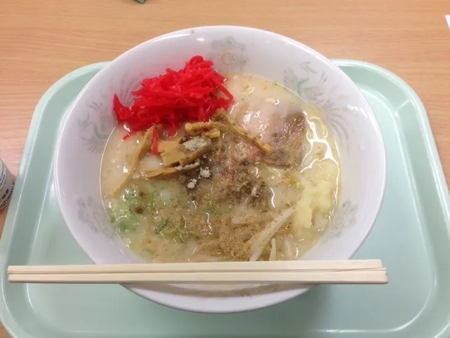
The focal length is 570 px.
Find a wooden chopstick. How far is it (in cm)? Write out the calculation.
Pixel: (208, 274)
Edge pixels: (10, 274), (385, 271)
Apparent span = √((385 - 10)² + (274 - 271)²) = 375 px
Actual span ≈ 20.0 cm
Depth = focal length · actual span / apparent span = 570 · 20.0 / 375 = 30.4 cm
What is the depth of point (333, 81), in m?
0.363
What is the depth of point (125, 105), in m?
0.387
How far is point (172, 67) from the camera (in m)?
0.392
